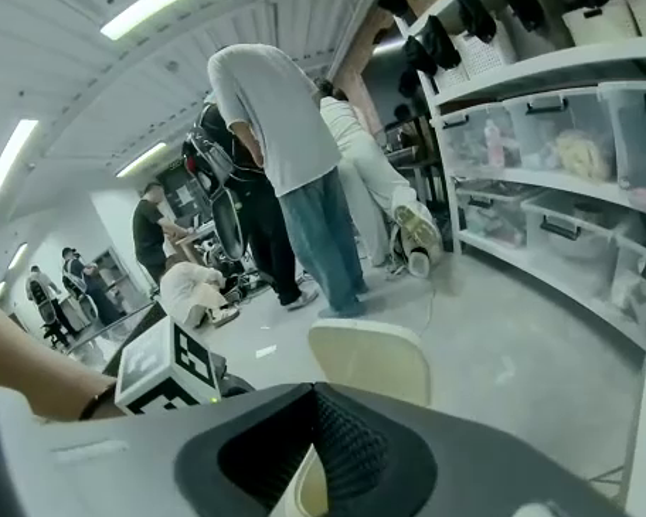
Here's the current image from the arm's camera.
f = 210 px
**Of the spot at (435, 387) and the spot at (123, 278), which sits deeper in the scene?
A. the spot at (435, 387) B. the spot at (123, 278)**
B. the spot at (123, 278)

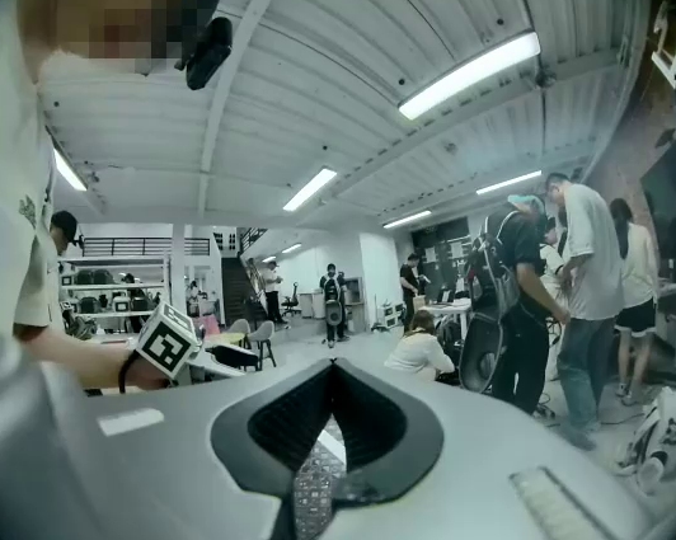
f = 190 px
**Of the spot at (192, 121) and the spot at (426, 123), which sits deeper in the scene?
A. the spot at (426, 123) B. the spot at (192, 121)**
A. the spot at (426, 123)

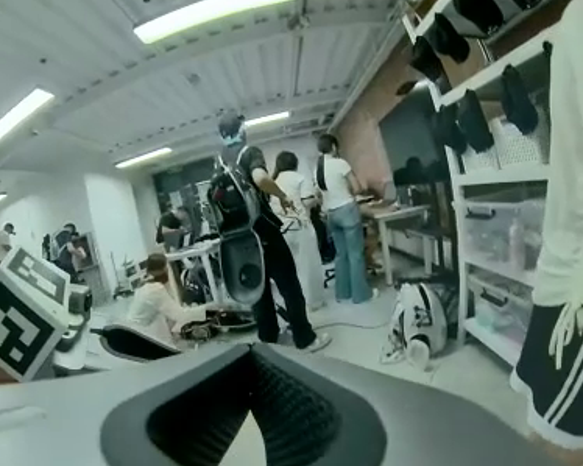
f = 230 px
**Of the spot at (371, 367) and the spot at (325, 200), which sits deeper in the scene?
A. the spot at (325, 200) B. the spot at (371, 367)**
A. the spot at (325, 200)

